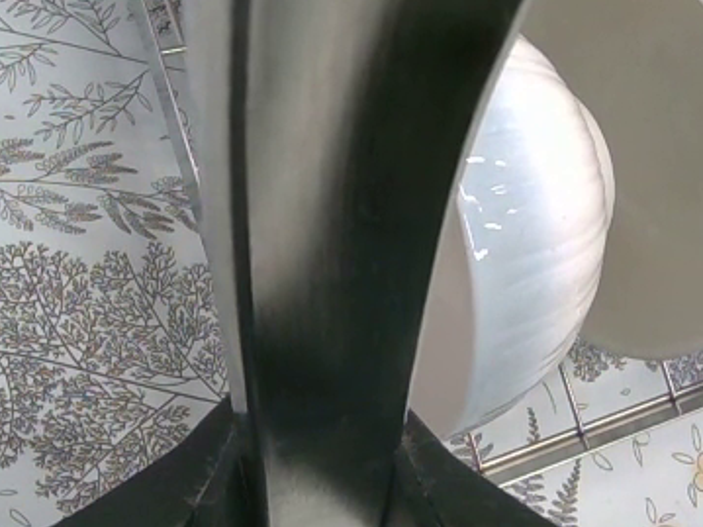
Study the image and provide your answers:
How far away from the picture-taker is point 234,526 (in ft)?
0.328

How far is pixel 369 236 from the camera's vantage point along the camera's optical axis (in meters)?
0.074

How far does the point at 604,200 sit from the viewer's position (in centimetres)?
17.1

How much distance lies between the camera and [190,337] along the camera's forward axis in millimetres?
279

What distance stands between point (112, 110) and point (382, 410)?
228mm

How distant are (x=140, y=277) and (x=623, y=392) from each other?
0.198 m

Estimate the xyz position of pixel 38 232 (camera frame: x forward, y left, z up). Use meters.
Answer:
(0.274, 0.113, 0.011)

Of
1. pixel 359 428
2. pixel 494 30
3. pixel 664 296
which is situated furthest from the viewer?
pixel 664 296

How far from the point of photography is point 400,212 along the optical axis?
0.073 m

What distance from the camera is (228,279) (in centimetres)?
7.4

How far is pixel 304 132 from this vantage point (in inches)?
2.52

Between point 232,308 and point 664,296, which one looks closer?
point 232,308

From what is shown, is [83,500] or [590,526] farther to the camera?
[590,526]

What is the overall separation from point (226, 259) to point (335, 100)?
19 mm

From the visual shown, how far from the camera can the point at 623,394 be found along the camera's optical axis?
314 mm

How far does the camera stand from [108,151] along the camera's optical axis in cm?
28.6

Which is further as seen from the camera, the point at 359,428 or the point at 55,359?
the point at 55,359

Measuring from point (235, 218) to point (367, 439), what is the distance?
44 millimetres

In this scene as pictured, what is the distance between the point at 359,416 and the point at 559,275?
7.7 cm

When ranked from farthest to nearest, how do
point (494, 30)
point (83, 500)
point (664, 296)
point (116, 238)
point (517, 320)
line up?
point (116, 238)
point (83, 500)
point (664, 296)
point (517, 320)
point (494, 30)

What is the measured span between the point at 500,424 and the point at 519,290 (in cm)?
15.7

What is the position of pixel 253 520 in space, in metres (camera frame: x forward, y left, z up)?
(0.119, 0.015, -0.041)

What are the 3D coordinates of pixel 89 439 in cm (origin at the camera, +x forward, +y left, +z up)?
(26.3, 9.2, -6.2)
